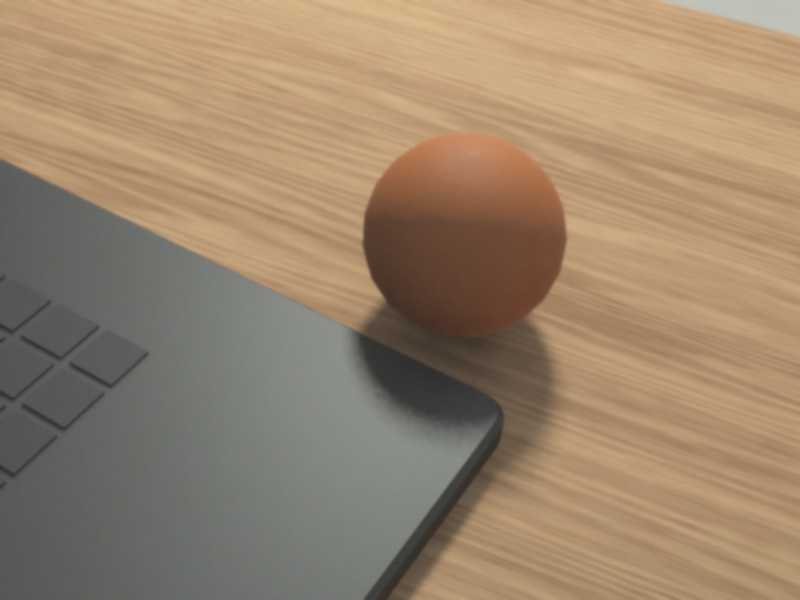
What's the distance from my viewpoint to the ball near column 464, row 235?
Somewhere near 334 millimetres.

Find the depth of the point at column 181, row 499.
Estimated at 312 millimetres.

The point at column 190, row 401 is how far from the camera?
About 336 millimetres from the camera.

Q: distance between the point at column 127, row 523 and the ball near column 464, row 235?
Around 120 millimetres.

